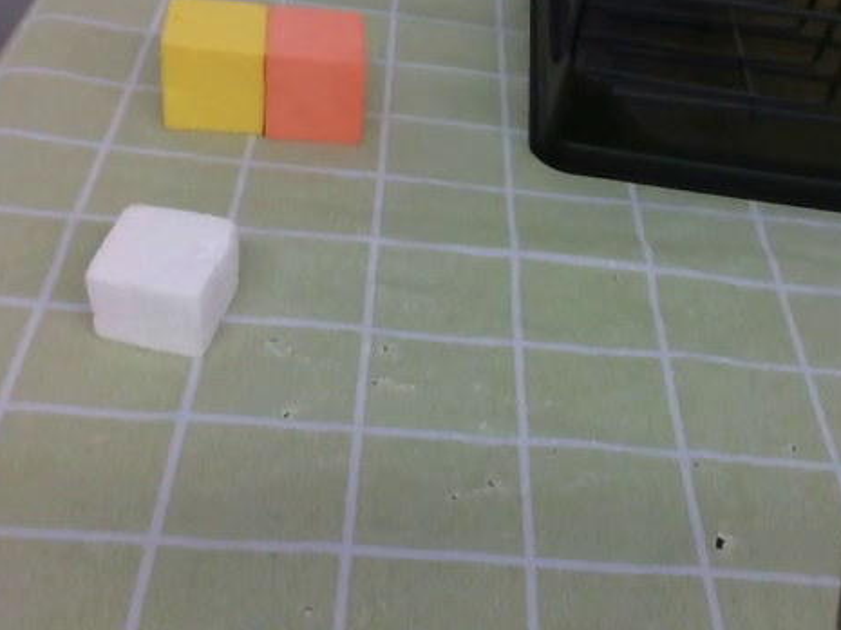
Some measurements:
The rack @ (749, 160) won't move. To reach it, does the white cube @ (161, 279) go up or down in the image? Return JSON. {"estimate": "up"}
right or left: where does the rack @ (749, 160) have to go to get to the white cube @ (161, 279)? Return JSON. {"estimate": "left"}
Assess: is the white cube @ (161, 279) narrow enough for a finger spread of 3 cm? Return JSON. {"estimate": false}
